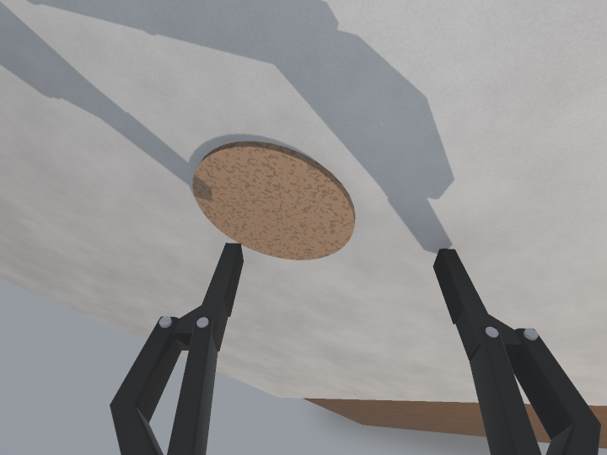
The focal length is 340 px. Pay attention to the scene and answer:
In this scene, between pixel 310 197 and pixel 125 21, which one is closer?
pixel 125 21

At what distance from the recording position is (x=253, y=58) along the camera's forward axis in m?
0.119

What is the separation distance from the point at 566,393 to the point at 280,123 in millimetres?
141

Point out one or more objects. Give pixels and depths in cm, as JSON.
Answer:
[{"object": "coaster", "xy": [274, 200], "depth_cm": 17.1}]

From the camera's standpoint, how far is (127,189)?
8.00 inches

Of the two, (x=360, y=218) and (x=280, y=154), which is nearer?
(x=280, y=154)

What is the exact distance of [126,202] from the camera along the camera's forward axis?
0.708ft

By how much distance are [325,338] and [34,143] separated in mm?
266

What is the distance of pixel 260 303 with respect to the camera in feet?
0.963

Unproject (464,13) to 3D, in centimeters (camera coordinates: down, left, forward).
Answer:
(-5.9, -4.5, 9.3)

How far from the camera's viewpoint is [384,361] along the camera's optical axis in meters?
0.334

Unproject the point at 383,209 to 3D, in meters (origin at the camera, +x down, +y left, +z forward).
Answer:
(-0.009, -0.039, 0.163)

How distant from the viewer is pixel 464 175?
13.6 centimetres

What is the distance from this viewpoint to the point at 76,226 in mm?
261

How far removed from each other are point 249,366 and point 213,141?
0.420 metres

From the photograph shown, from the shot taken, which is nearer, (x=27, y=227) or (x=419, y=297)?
(x=419, y=297)

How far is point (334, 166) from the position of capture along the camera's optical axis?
0.488ft

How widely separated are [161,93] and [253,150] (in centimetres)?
4.4
